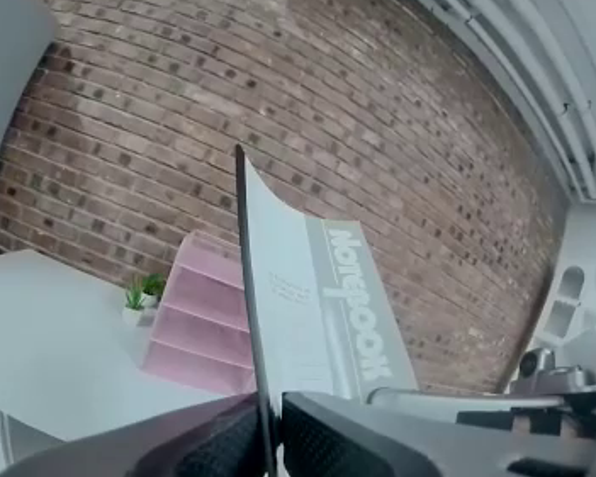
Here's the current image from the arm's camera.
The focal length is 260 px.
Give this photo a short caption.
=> Gripper holding a notebook near a brick wall
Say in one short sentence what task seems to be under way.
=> A gripper seems to be picking up or moving a notebook, perhaps to put it in the pink rack.
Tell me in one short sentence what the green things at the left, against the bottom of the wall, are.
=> They are small green plants in white pots.
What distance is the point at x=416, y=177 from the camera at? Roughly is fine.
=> around 1.07 meters
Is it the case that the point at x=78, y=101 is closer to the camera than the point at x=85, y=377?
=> nope
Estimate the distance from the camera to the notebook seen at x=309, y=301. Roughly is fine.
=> around 0.15 meters
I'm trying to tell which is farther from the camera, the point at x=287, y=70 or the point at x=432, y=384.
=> the point at x=432, y=384
